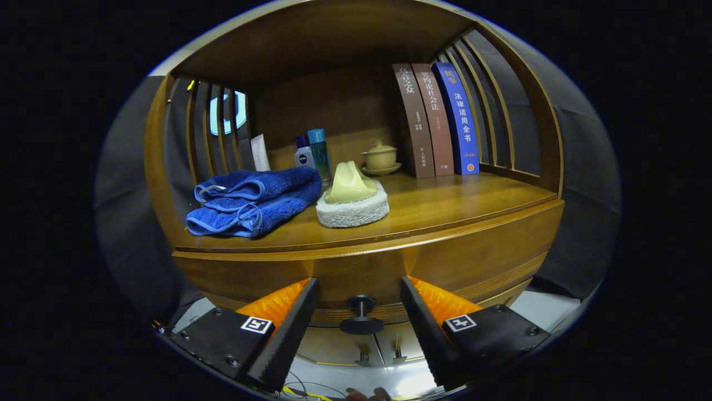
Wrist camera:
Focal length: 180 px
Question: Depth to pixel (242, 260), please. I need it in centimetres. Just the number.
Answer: 13.1

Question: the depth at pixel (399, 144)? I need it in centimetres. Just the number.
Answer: 41.7

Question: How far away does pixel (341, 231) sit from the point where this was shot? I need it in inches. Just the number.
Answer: 6.1

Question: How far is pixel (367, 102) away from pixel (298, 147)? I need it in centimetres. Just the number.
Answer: 22.3

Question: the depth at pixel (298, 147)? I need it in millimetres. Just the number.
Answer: 398

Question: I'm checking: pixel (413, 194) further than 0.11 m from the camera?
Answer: yes

